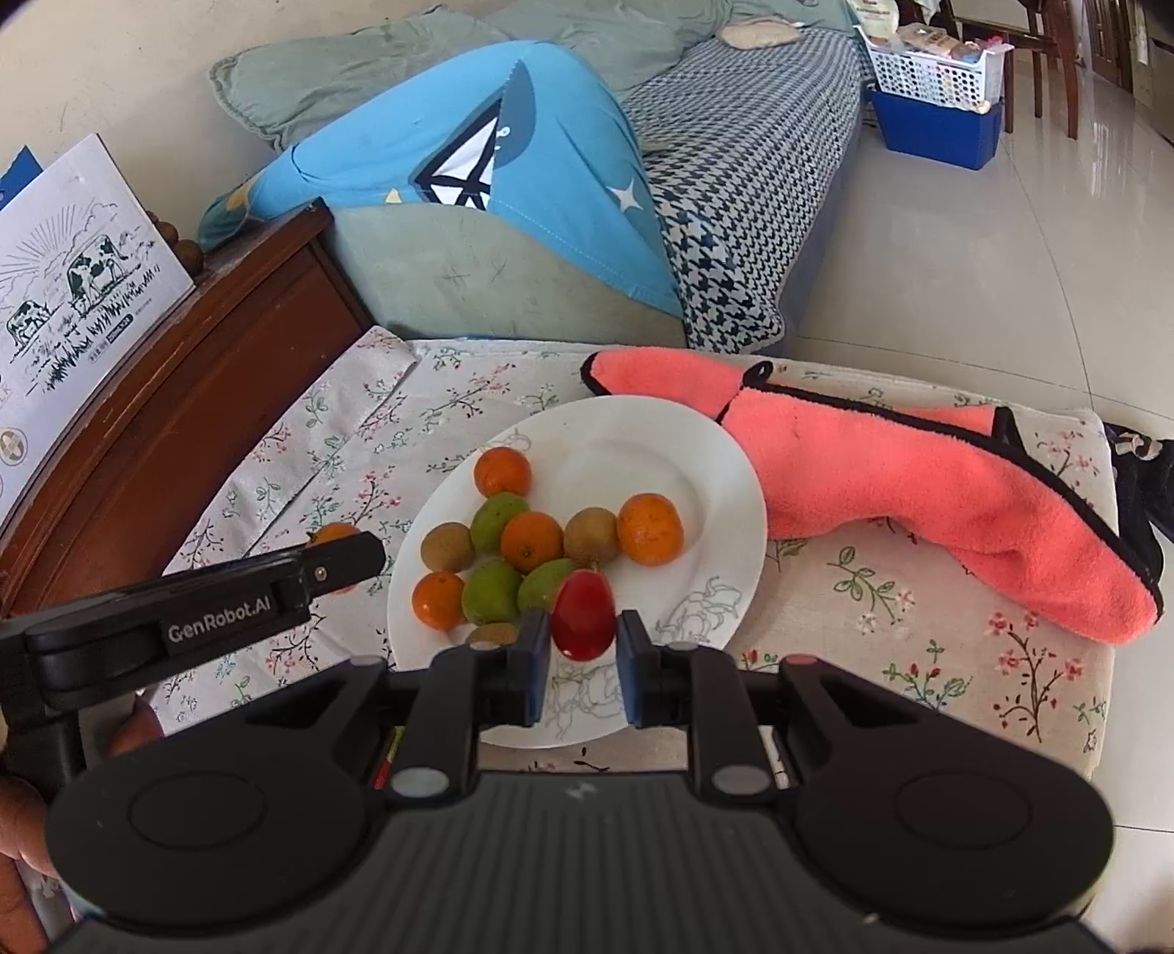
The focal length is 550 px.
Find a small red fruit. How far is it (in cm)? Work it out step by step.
Pixel: (582, 615)
Edge pixels: (580, 570), (586, 660)
Span in the image = √((586 − 580)² + (660 − 570)²) = 90 px
True span ≈ 2.3 cm
Distance = focal length × true span ÷ span in the image = 550 × 2.3 ÷ 90 = 14.1 cm
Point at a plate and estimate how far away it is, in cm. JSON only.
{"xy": [661, 448], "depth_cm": 29.3}
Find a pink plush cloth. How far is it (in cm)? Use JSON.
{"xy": [918, 478], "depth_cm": 19.5}
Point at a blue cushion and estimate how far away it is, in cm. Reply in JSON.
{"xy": [470, 162], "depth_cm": 32.3}
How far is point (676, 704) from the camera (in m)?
0.094
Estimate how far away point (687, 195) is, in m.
0.436
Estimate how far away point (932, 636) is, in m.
0.193
